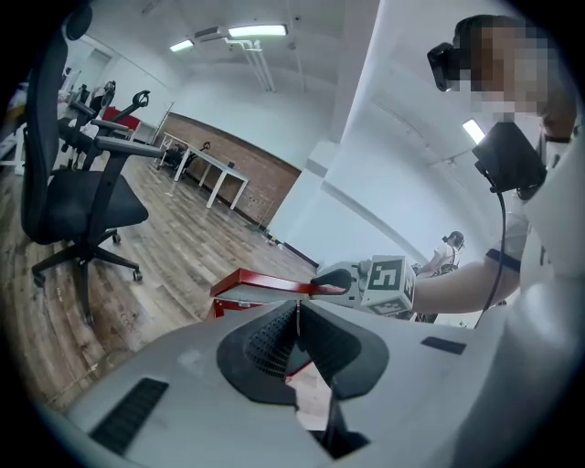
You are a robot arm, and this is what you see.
Estimate the camera's range to point (183,183). Answer: 2.35 m
Estimate the camera's range to point (258,186). Answer: 2.75 m
Estimate the camera's range to point (304,320). Answer: 0.09 m
Estimate the camera's range to point (324,148). Answer: 2.17 m
Estimate the camera's range to point (225,151). Answer: 2.75 m
Estimate the camera's range to point (249,212). Answer: 2.83 m
